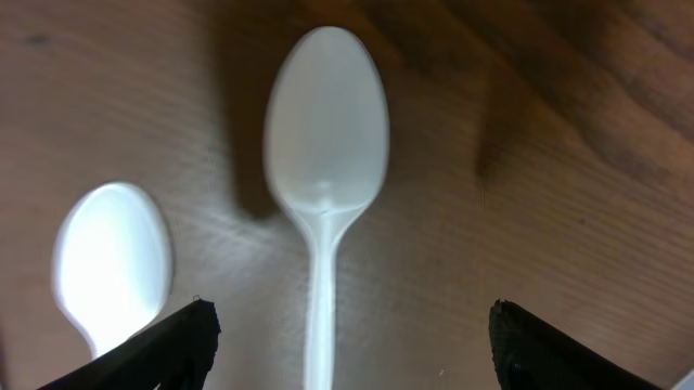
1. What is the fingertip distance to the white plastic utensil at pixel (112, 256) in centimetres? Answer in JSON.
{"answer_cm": 8.9}
